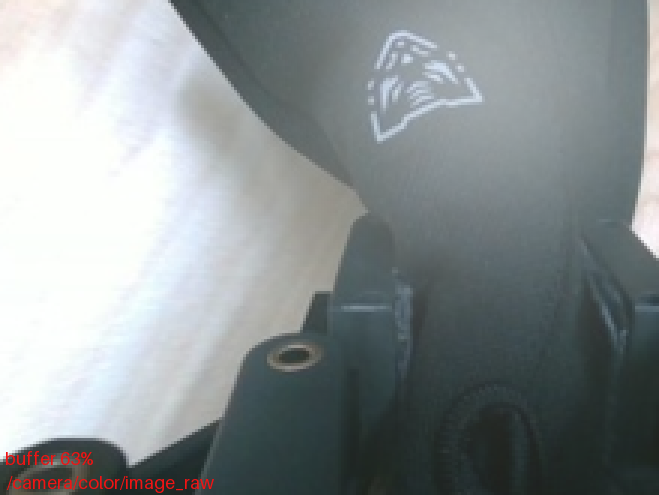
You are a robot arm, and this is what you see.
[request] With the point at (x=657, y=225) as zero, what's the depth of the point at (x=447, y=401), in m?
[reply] Roughly -0.063 metres
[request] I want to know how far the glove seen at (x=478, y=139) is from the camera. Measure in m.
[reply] Roughly 0.091 metres
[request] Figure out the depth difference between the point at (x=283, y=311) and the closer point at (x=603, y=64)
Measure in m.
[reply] Roughly 0.024 metres
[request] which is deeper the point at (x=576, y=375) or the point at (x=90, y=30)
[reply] The point at (x=90, y=30)
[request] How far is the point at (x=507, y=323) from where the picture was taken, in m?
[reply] Roughly 0.082 metres
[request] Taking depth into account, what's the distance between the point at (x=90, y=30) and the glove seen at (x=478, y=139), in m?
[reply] Roughly 0.105 metres
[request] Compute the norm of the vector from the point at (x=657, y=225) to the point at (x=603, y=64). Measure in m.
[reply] Roughly 0.053 metres
